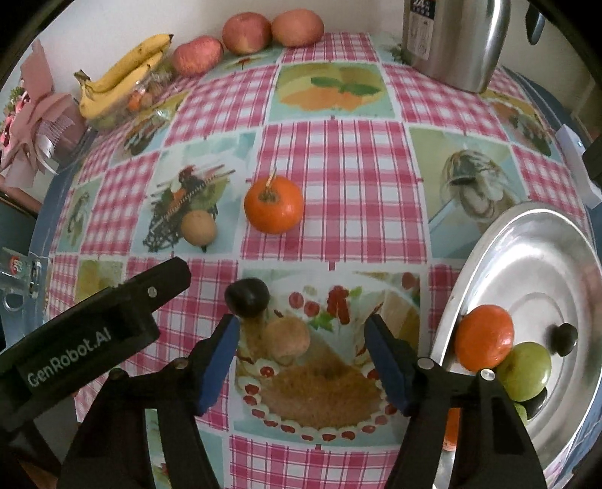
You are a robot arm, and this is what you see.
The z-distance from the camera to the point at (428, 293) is 0.125 metres.
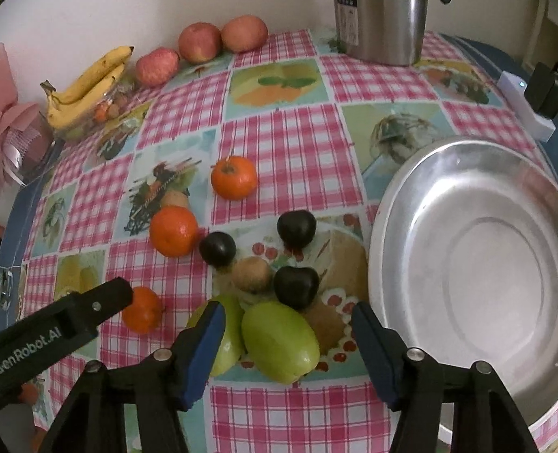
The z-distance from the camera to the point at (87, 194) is 0.264 metres.
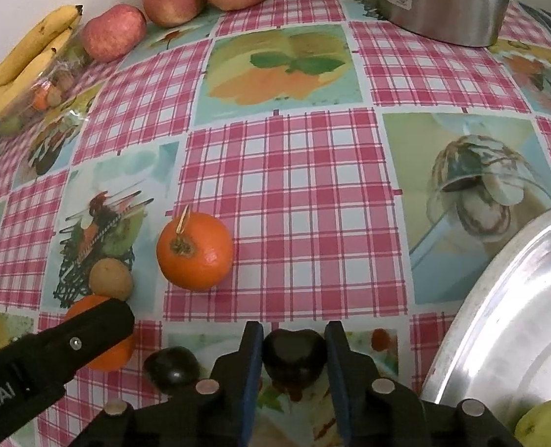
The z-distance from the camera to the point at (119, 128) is 0.217 metres.
